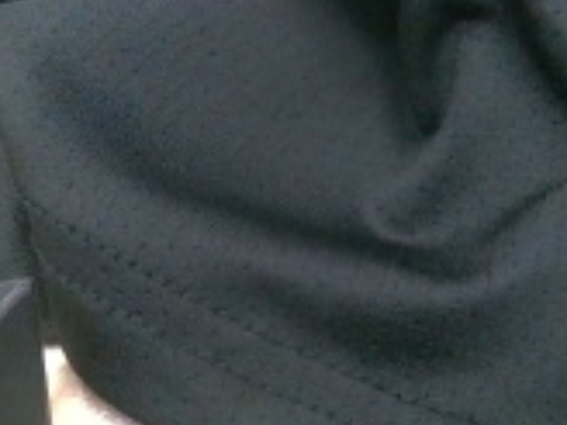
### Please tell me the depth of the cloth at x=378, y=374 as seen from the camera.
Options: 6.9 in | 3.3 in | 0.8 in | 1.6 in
3.3 in

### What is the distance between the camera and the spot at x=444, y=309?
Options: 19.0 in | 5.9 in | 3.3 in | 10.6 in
3.3 in

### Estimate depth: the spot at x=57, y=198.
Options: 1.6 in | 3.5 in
3.5 in

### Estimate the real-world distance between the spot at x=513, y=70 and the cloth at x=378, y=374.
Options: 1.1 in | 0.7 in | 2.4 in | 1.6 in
1.6 in

